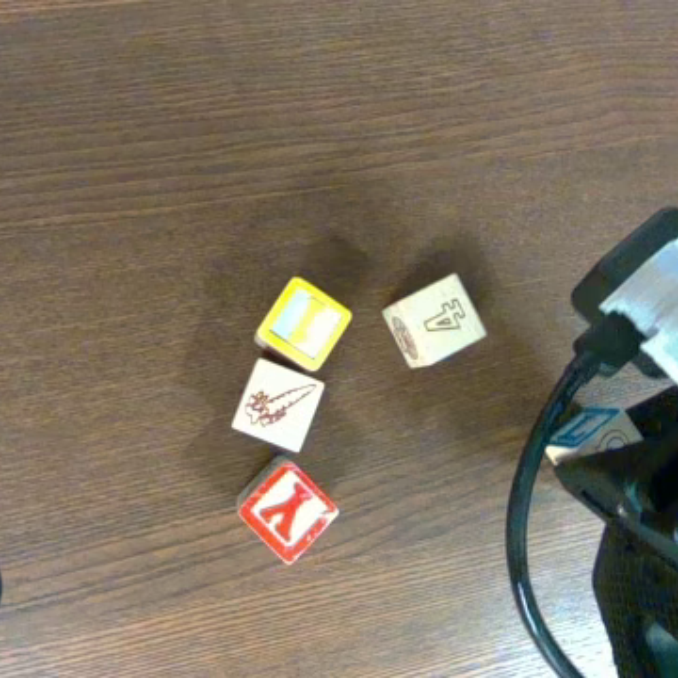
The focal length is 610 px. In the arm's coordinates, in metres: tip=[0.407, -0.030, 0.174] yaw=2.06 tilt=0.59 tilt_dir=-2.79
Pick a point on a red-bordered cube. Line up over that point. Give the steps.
Red-bordered cube: pixel (289, 511)
Going straight down, the gripper lands at: (263, 469)
Error right in the picture ≈ 0.010 m
Error up in the picture ≈ -0.015 m
Picture right, in the arm's axes = (cos(yaw), sin(yaw)) = (cos(2.06), sin(2.06)) = (-0.470, 0.883)
Picture up, in the arm's axes = (-sin(yaw), cos(yaw)) = (-0.883, -0.470)
Move = error right · picture right + error up · picture up = 0.010 · (-0.470, 0.883) + (-0.015) · (-0.883, -0.470) = (0.009, 0.016) m
Goal = tip + move = (0.407, -0.030) + (0.009, 0.016) = (0.416, -0.014) m
Length of the move = √(0.009² + 0.016²) = 0.018 m
Lined up before the move (within 0.02 m)? 0.018 < 0.02, so yes
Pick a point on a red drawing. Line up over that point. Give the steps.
Red drawing: pixel (264, 415)
Going straight down, the gripper lands at: (263, 469)
Error right in the picture ≈ 0.000 m
Error up in the picture ≈ 0.023 m
Picture right, in the arm's axes = (cos(yaw), sin(yaw)) = (cos(2.06), sin(2.06)) = (-0.470, 0.883)
Picture up, in the arm's axes = (-sin(yaw), cos(yaw)) = (-0.883, -0.470)
Move = error right · picture right + error up · picture up = 0.000 · (-0.470, 0.883) + 0.023 · (-0.883, -0.470) = (-0.020, -0.011) m
Goal = tip + move = (0.407, -0.030) + (-0.020, -0.011) = (0.387, -0.041) m
Length of the move = √((-0.020)² + (-0.011)²) = 0.023 m
Lined up before the move (within 0.02 m)? 0.023 ≥ 0.02, so no
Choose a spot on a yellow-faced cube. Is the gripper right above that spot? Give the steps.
Yellow-faced cube: pixel (306, 322)
Going straight down, the gripper lands at: (263, 469)
Error right in the picture ≈ 0.016 m
Error up in the picture ≈ 0.060 m
Picture right, in the arm's axes = (cos(yaw), sin(yaw)) = (cos(2.06), sin(2.06)) = (-0.470, 0.883)
Picture up, in the arm's axes = (-sin(yaw), cos(yaw)) = (-0.883, -0.470)
Move = error right · picture right + error up · picture up = 0.016 · (-0.470, 0.883) + 0.060 · (-0.883, -0.470) = (-0.060, -0.014) m
Goal = tip + move = (0.407, -0.030) + (-0.060, -0.014) = (0.347, -0.044) m
Length of the move = √((-0.060)² + (-0.014)²) = 0.062 m
Lined up (within 0.02 m)? 0.062 ≥ 0.02, so no
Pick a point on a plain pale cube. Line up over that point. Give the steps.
Plain pale cube: pixel (435, 326)
Going straight down, the gripper lands at: (263, 469)
Error right in the picture ≈ 0.072 m
Error up in the picture ≈ 0.060 m
Picture right, in the arm's axes = (cos(yaw), sin(yaw)) = (cos(2.06), sin(2.06)) = (-0.470, 0.883)
Picture up, in the arm's axes = (-sin(yaw), cos(yaw)) = (-0.883, -0.470)
Move = error right · picture right + error up · picture up = 0.072 · (-0.470, 0.883) + 0.060 · (-0.883, -0.470) = (-0.087, 0.035) m
Goal = tip + move = (0.407, -0.030) + (-0.087, 0.035) = (0.320, 0.005) m
Length of the move = √((-0.087)² + 0.035²) = 0.094 m
Lined up before the move (within 0.02 m)? 0.094 ≥ 0.02, so no
